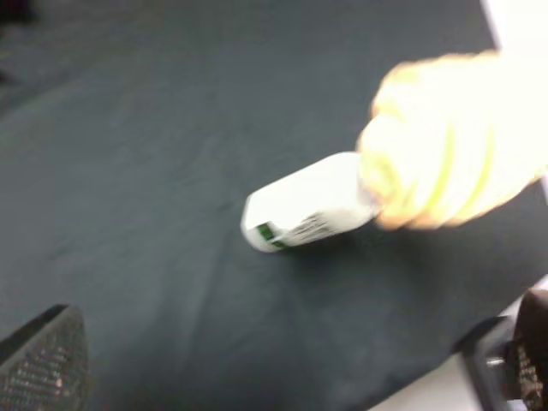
Question: the spot at (64, 33) further from lens than the bottle at (308, 206)
Return a boolean.
Answer: true

Question: I want to know how far the spot at (217, 210) is from the camera. [cm] Digits only.
Answer: 44.2

Question: Which is further off, the spot at (527, 204) or the spot at (86, 218)?
Answer: spot at (527, 204)

Question: From this vantage point, how far off is the spot at (203, 39)? [cm] Digits only.
Answer: 48.0

